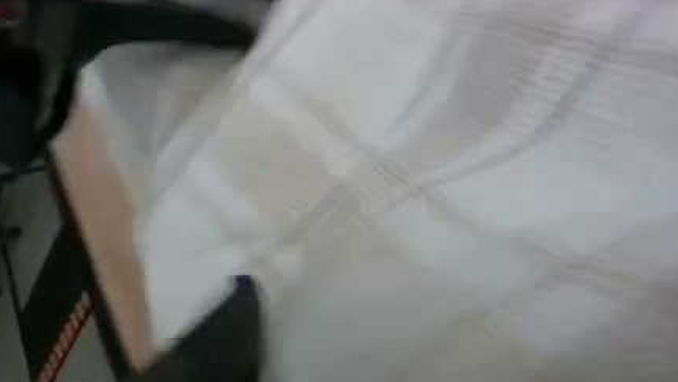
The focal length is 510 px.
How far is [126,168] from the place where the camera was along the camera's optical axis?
299 mm

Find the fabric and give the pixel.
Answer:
(490, 205)

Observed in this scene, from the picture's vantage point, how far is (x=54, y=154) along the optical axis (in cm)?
39.0

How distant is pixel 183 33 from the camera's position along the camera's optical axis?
20.6 centimetres

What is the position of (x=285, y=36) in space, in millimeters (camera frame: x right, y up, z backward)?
(-20, 57, -193)

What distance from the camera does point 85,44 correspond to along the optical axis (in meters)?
0.19

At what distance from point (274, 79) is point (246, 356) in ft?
0.44

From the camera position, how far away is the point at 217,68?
223mm

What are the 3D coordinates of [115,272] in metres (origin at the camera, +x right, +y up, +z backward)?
(-0.133, -0.048, -0.288)

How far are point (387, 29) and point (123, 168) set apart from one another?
20.2 cm

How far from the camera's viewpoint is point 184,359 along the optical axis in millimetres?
66

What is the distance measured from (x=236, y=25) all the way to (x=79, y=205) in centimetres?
20.7

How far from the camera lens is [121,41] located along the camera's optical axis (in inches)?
7.73

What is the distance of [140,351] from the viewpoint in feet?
0.84
